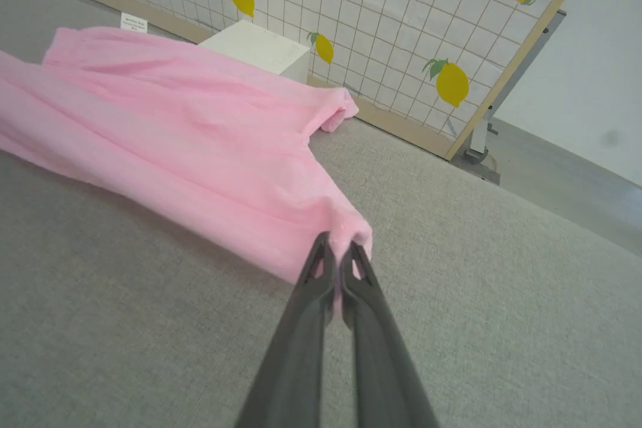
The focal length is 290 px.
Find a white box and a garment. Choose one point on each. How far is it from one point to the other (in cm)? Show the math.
White box: pixel (257, 47), depth ~ 74.9 cm
Garment: pixel (171, 131), depth ~ 21.0 cm
Offset across the image ~ 37.3 cm
Depth offset = 74.9 - 21.0 = 53.9 cm
Distance = sqrt(offset across the image**2 + depth offset**2) = sqrt(37.3**2 + 53.9**2) = 65.5 cm
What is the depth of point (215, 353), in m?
0.166
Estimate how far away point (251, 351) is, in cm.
16.9
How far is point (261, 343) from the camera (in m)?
0.173
